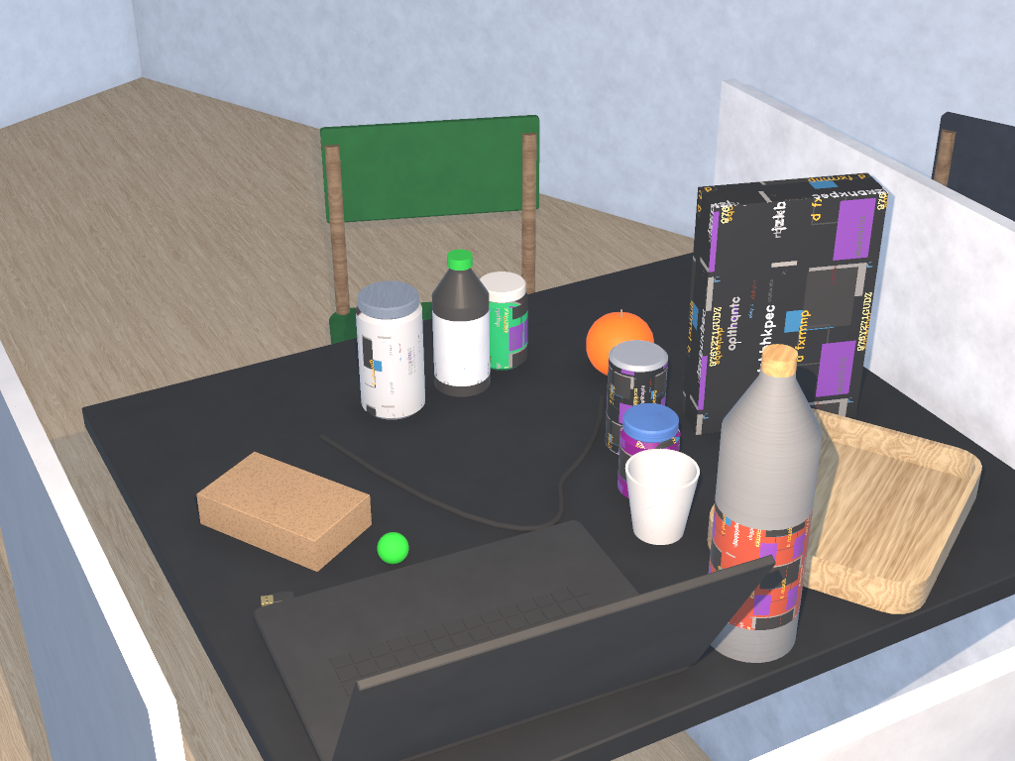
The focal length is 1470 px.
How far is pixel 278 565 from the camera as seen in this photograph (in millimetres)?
1501

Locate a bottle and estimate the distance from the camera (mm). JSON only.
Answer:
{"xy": [766, 504], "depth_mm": 1281}

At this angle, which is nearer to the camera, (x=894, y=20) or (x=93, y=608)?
(x=93, y=608)

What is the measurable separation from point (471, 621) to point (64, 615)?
37.9 cm

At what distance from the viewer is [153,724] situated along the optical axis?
40.19 inches

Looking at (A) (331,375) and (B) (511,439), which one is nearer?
(B) (511,439)

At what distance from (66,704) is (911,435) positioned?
97.3 centimetres

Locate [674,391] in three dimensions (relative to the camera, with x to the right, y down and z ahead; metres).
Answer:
(0.204, 0.014, 1.789)

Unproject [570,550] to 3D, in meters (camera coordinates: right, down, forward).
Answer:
(0.064, 0.174, 1.502)

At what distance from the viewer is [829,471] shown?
5.377ft

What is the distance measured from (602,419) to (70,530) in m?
0.72

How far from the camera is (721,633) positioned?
137.6 cm

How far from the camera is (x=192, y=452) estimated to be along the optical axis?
1.68m

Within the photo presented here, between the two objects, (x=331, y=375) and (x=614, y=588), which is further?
(x=331, y=375)

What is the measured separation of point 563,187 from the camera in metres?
4.52

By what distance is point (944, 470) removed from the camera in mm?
1636

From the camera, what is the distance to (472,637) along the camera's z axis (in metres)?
1.39

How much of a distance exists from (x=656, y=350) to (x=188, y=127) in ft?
12.32

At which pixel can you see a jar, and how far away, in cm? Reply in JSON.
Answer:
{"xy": [391, 350], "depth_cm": 168.0}
